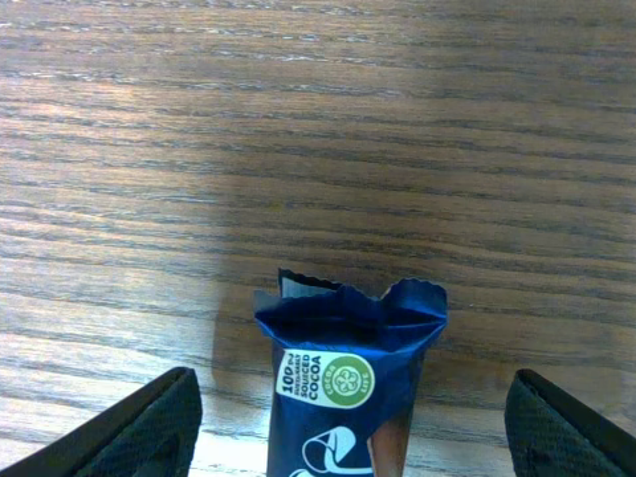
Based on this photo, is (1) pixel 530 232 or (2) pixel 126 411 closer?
(2) pixel 126 411

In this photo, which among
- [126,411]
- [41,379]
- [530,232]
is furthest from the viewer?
[41,379]

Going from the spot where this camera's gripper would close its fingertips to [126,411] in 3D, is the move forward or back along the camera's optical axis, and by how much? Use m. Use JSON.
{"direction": "back", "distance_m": 0.021}

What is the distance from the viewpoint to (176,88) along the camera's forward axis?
107 millimetres

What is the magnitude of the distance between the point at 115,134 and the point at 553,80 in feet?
0.345

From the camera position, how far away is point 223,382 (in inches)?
4.33

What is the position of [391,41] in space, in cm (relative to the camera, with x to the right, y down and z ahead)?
(1.7, -4.6, 9.9)

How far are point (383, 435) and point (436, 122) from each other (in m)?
0.069

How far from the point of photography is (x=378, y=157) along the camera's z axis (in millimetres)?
101

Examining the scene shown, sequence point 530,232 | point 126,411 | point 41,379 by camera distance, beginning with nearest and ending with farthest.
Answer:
point 126,411
point 530,232
point 41,379

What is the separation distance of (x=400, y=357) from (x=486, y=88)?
6.3 cm

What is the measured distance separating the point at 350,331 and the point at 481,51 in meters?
0.070

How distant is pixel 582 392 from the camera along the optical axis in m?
0.097

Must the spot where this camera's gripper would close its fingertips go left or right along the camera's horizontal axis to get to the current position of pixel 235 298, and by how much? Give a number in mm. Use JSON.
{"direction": "left", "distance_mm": 26}

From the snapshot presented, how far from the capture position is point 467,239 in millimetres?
99

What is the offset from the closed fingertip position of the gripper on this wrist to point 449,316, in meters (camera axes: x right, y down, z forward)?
(0.025, -0.015, 0.005)

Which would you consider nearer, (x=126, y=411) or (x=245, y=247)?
(x=126, y=411)

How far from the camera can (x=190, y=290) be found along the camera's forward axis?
110mm

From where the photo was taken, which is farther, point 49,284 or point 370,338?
point 49,284

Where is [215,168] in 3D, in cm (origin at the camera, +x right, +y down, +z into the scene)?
(-2.5, -1.7, 10.7)

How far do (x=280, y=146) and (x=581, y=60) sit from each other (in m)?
0.072

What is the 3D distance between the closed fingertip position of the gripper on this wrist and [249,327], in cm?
2.9

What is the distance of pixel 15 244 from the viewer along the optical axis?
0.116 metres

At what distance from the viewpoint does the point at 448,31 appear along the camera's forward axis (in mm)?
97

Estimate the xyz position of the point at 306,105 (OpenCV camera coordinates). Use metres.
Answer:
(-0.003, -0.032, 0.103)

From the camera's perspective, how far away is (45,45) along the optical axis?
0.111m

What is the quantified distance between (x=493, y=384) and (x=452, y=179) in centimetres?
5.0
